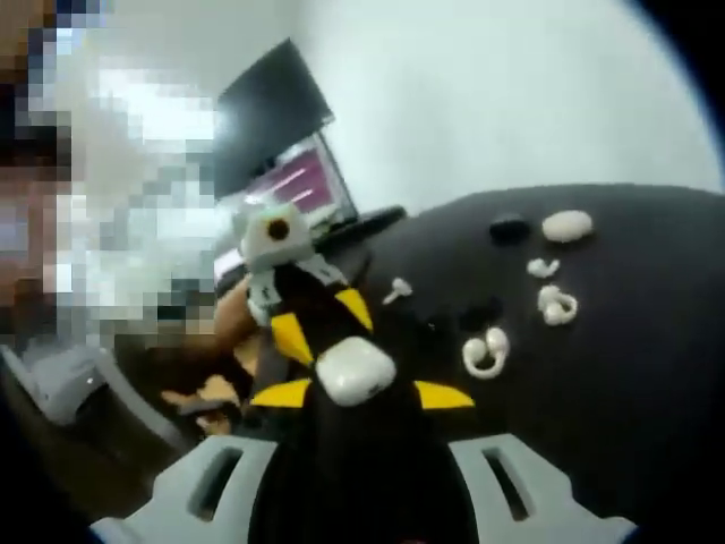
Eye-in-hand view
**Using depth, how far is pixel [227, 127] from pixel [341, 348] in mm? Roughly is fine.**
I get 917 millimetres.

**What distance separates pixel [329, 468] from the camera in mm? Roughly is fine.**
I'd estimate 89 millimetres.

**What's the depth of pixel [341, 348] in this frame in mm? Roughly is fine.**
Depth: 154 millimetres.

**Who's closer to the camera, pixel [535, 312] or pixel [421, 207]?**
It's pixel [535, 312].

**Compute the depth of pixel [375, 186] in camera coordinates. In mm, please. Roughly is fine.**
Roughly 1563 millimetres from the viewpoint.

